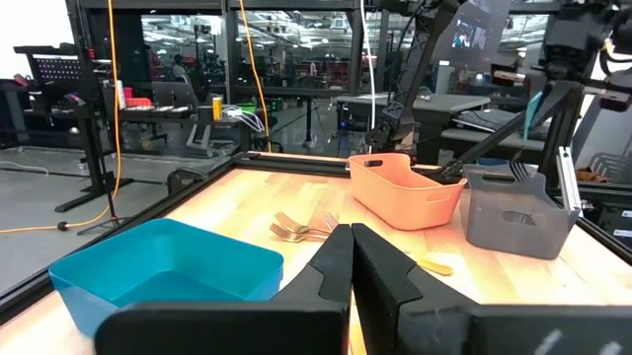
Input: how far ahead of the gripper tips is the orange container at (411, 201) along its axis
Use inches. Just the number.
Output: 14.2
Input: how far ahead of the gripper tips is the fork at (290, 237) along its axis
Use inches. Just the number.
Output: 13.0
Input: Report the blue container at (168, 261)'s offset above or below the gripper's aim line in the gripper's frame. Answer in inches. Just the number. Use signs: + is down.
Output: 6.8
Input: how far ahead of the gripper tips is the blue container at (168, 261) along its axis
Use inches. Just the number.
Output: 9.4
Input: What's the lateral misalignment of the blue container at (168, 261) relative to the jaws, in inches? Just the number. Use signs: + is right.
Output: -7.8
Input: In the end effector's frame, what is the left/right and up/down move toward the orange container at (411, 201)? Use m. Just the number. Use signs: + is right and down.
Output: (0.132, 0.145)
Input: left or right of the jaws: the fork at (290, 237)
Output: left
